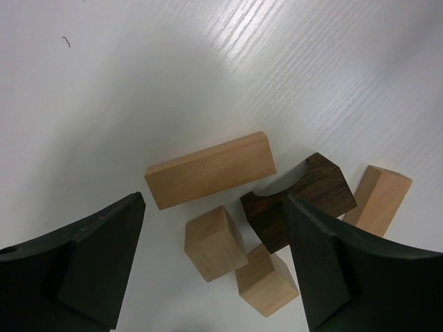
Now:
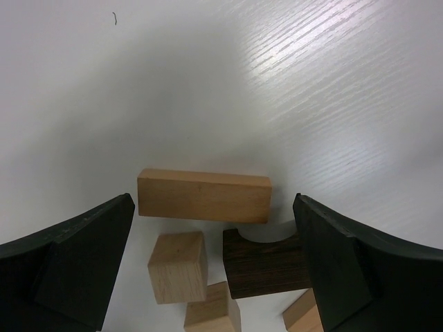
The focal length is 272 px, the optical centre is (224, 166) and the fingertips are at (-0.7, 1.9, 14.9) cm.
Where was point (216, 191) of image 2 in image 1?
[218, 161]
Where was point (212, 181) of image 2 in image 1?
[211, 153]
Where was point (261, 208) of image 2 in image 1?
[266, 160]
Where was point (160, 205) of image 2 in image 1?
[174, 193]
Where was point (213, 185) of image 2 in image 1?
[213, 157]
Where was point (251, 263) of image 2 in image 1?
[275, 213]
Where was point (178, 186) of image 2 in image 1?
[183, 170]
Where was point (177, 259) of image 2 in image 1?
[208, 235]
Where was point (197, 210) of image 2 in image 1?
[208, 185]
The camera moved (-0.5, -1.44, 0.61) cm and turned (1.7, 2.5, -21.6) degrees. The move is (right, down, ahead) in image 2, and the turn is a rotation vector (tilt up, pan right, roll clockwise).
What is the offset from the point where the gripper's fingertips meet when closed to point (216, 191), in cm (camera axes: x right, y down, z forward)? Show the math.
Match in image 1: (218, 161)
Lens distortion: small
With the camera's turn undone = (218, 161) rotated by (-1.7, -2.5, 21.6) degrees = (207, 165)
Shift in y = 165 - 191 = -26 px
Pixels from centre = 165 - 166 = -1 px
Depth = (focal length · move down - pixels from centre · move ahead) / shift = (272 · (-1.44) - (-1) · 0.61) / (-26) = (-391.68 - (-0.61)) / (-26) = -391.07 / (-26) = 15.0 cm
Right of the camera = (x - centre x) · depth / focal length = (216 - 224) · 15.0 / 272 = -0.4 cm
Down from the camera = (y - centre y) · depth / focal length = (191 - 166) · 15.0 / 272 = 1.4 cm
Offset = (right, down, depth) - fingertips = (-0.4, 1.4, 15.0) - (-0.7, 1.9, 14.9) = (0.3, -0.5, 0.1) cm
Would the fingertips close on that exact spot? yes
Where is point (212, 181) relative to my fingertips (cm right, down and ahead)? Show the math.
Match in image 1: (211, 153)
Lens distortion: small
With the camera's turn undone = (211, 153) rotated by (-1.7, -2.5, 21.6) degrees = (204, 155)
Shift in y = 155 - 181 = -26 px
Pixels from centre = 155 - 166 = -11 px
Depth = (focal length · move down - pixels from centre · move ahead) / shift = (272 · (-1.44) - (-11) · 0.61) / (-26) = (-391.68 - (-6.71)) / (-26) = -384.97 / (-26) = 14.8 cm
Right of the camera = (x - centre x) · depth / focal length = (212 - 224) · 14.8 / 272 = -0.7 cm
Down from the camera = (y - centre y) · depth / focal length = (181 - 166) · 14.8 / 272 = 0.8 cm
Offset = (right, down, depth) - fingertips = (-0.7, 0.8, 14.8) - (-0.7, 1.9, 14.9) = (0.0, -1.1, -0.1) cm
Would the fingertips close on that exact spot? maybe
